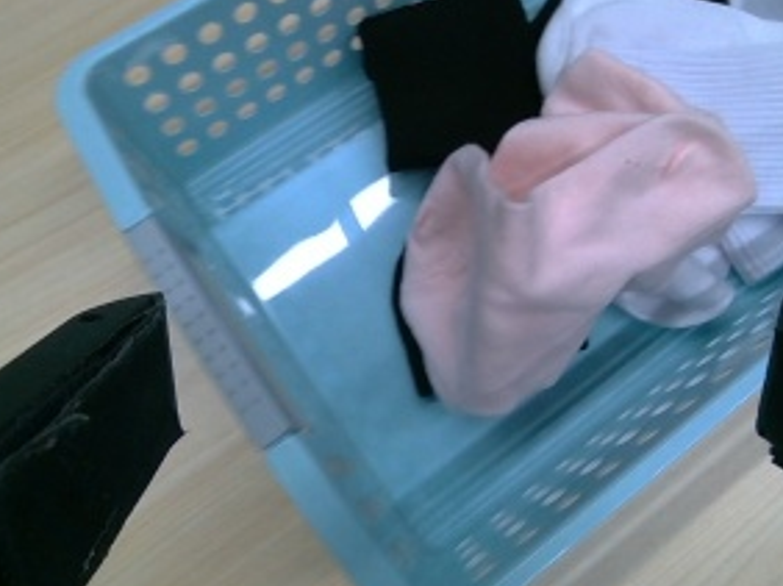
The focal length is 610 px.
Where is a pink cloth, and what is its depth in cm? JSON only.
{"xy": [612, 184], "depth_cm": 19.2}
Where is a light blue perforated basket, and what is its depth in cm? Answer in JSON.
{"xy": [220, 115], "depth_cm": 25.4}
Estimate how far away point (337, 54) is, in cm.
26.9
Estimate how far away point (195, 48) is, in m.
0.221
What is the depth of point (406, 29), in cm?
25.5
